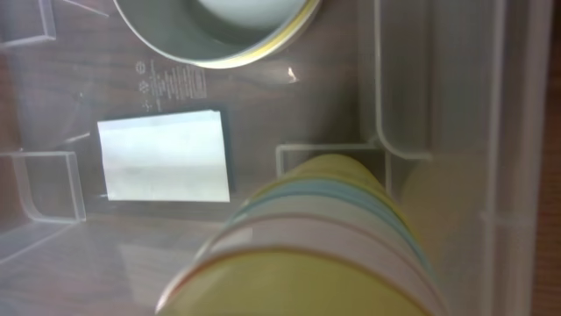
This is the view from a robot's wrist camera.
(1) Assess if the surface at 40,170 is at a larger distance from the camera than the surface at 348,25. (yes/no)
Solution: Yes.
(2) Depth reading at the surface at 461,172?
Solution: Along the camera's viewing axis, the surface at 461,172 is 0.176 m out.
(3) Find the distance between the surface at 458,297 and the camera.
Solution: The surface at 458,297 is at a depth of 0.188 m.
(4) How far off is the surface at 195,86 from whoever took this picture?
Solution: The z-distance from the camera to the surface at 195,86 is 0.218 m.
